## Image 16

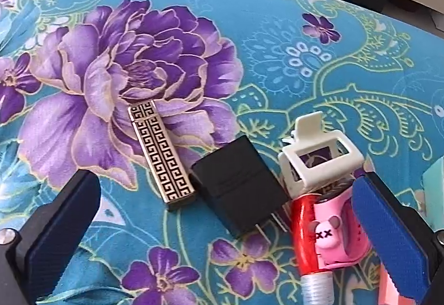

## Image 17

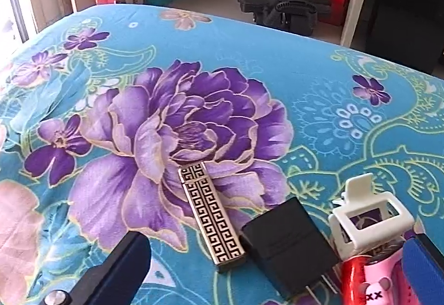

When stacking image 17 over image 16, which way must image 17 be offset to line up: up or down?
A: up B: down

A

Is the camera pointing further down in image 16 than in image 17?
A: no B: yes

B

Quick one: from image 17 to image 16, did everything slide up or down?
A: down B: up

B

